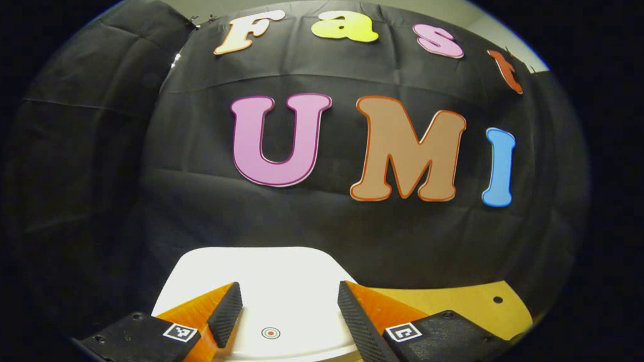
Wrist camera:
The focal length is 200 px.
**Question:** Depth estimate for the spot at pixel (328, 76), please. Report lengths in cm.
**Answer:** About 50.0 centimetres.

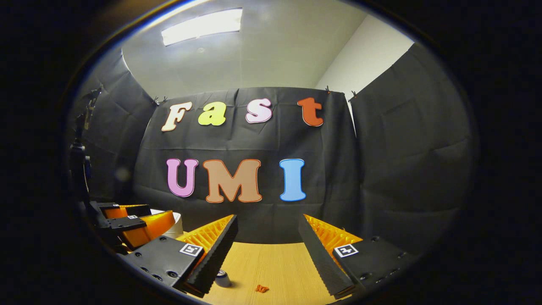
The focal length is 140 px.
**Question:** Depth estimate for the spot at pixel (258, 237), please. Report lengths in cm.
**Answer:** About 77.5 centimetres.

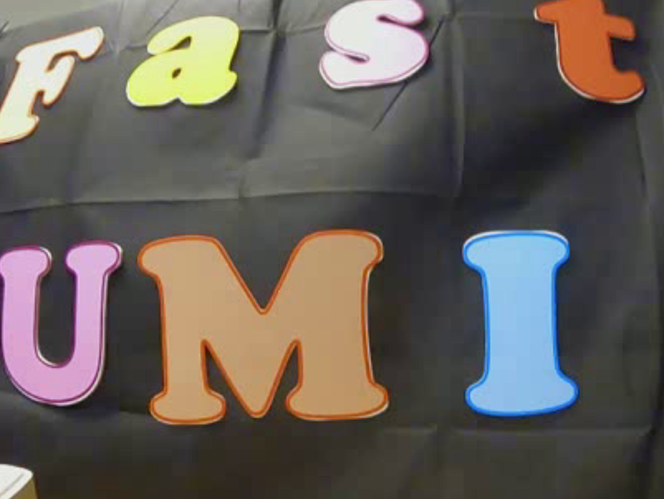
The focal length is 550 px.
**Question:** Depth estimate for the spot at pixel (76, 246), please. Report lengths in cm.
**Answer:** About 87.7 centimetres.

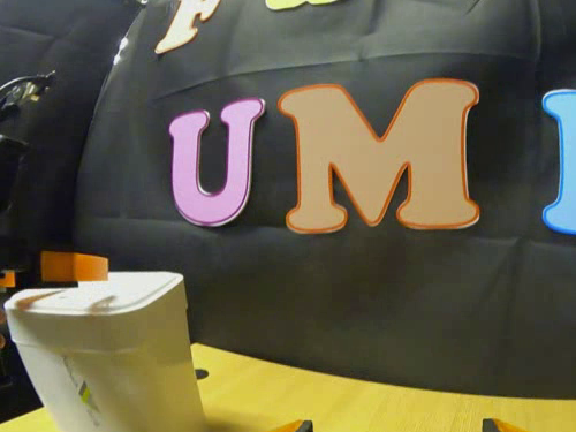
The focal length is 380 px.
**Question:** Depth estimate for the sticker near (83, 394), please. Report lengths in cm.
**Answer:** About 30.1 centimetres.

